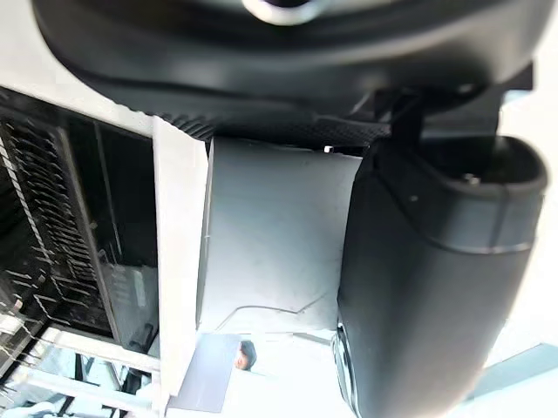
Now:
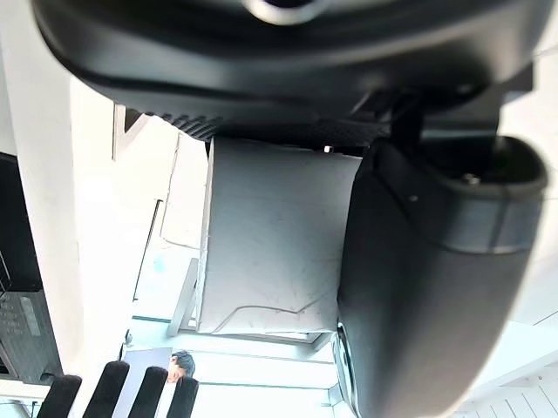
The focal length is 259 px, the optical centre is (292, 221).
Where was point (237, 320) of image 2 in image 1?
moved
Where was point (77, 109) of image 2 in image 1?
hidden
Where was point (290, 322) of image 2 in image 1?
moved
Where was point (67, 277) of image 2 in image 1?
[180, 255]
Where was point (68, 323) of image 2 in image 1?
[172, 299]
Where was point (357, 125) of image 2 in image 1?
on the gripper
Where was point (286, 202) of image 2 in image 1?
moved
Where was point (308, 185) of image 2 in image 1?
moved
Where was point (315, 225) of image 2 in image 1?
moved
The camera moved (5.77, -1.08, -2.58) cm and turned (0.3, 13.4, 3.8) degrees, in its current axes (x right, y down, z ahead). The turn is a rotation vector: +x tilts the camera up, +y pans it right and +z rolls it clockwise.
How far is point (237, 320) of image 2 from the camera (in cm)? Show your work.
Match in image 1: it moved, so can't triangulate
Depth by eye ≈ 8.3 cm
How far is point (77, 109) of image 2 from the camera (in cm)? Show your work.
Match in image 1: hidden, so can't triangulate
Depth by eye ≈ 18.9 cm
